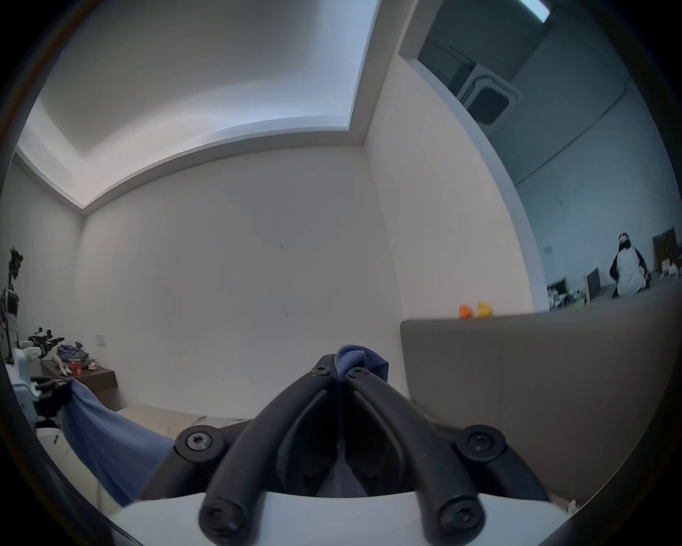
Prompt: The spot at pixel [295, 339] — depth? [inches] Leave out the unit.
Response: 41.2

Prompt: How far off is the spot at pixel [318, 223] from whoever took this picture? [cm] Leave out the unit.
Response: 121.3

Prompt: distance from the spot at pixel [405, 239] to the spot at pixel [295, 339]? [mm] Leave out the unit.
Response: 803

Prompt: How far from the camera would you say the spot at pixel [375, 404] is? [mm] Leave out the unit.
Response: 65

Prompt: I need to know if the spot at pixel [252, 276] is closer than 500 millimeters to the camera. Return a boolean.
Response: False

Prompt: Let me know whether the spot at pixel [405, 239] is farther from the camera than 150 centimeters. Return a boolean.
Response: False

